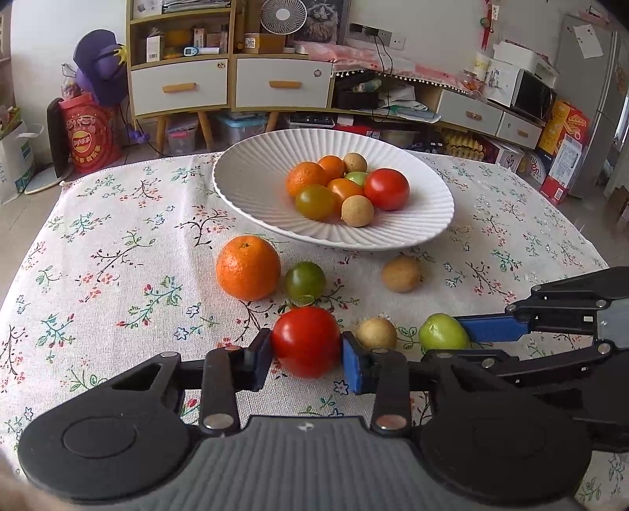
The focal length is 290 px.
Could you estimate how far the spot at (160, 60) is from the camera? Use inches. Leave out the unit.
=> 28.6
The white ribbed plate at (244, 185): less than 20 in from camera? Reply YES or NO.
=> YES.
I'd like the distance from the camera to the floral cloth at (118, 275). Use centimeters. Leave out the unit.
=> 18.6
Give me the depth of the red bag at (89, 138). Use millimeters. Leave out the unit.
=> 836
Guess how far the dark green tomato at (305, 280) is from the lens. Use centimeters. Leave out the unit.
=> 17.7
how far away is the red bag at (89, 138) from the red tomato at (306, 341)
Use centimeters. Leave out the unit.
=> 123.8
